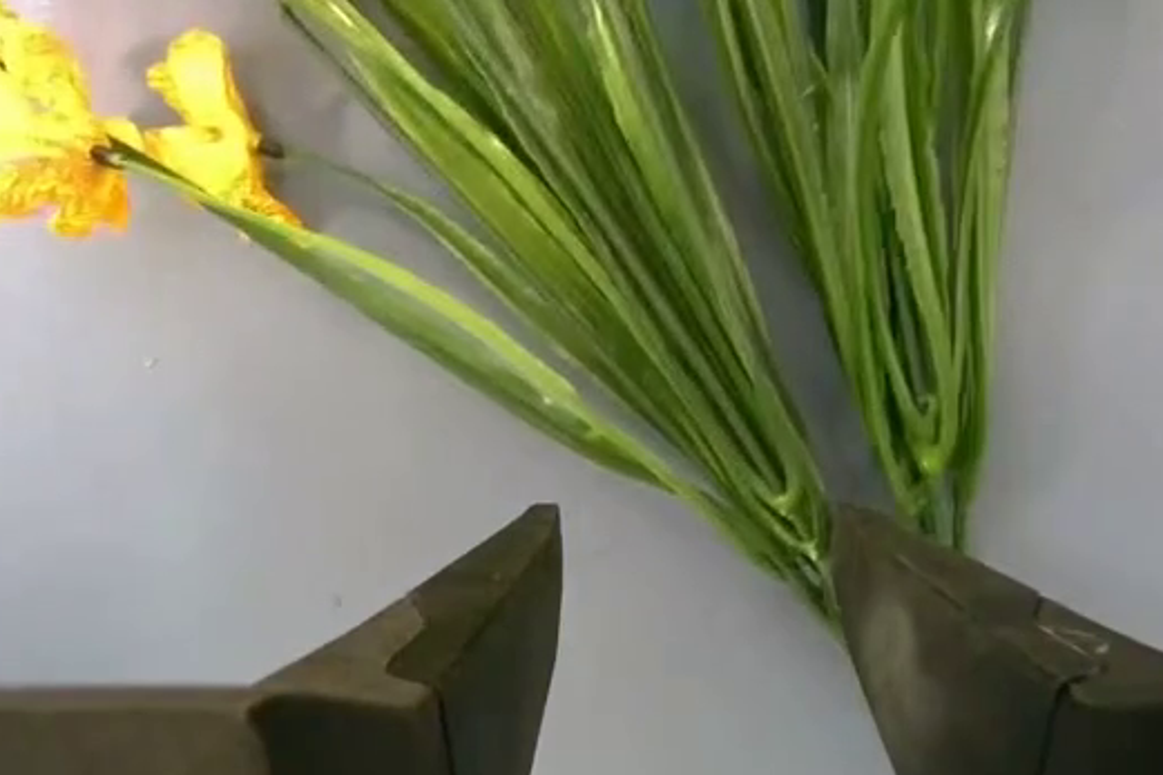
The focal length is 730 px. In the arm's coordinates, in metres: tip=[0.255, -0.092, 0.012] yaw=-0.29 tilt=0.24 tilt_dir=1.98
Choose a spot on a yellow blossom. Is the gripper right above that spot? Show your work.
Yellow blossom: pixel (68, 123)
Going straight down, the gripper lands at: (705, 511)
Offset right in the picture: about -0.119 m
Offset up in the picture: about 0.068 m
Picture right, in the arm's axes = (cos(yaw), sin(yaw)) = (cos(-0.29), sin(-0.29)) = (0.958, -0.286)
Picture up, in the arm's axes = (-sin(yaw), cos(yaw)) = (0.286, 0.958)
Move = offset right * picture right + offset up * picture up = -0.119 * (0.958, -0.286) + 0.068 * (0.286, 0.958) = (-0.095, 0.099) m
Target = tip + move = (0.255, -0.092) + (-0.095, 0.099) = (0.160, 0.007) m
Length of the move = sqrt((-0.095)^2 + 0.099^2) = 0.137 m
Lined up (within 0.02 m)? 0.137 >= 0.02, so no
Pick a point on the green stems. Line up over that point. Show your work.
Green stems: pixel (650, 336)
Going straight down, the gripper lands at: (705, 511)
Offset right in the picture: about -0.009 m
Offset up in the picture: about 0.030 m
Picture right, in the arm's axes = (cos(yaw), sin(yaw)) = (cos(-0.29), sin(-0.29)) = (0.958, -0.286)
Picture up, in the arm's axes = (-sin(yaw), cos(yaw)) = (0.286, 0.958)
Move = offset right * picture right + offset up * picture up = -0.009 * (0.958, -0.286) + 0.030 * (0.286, 0.958) = (0.000, 0.031) m
Target = tip + move = (0.255, -0.092) + (0.000, 0.031) = (0.255, -0.061) m
Length of the move = sqrt(0.000^2 + 0.031^2) = 0.031 m
Lined up before moving (within 0.02 m)? 0.031 >= 0.02, so no
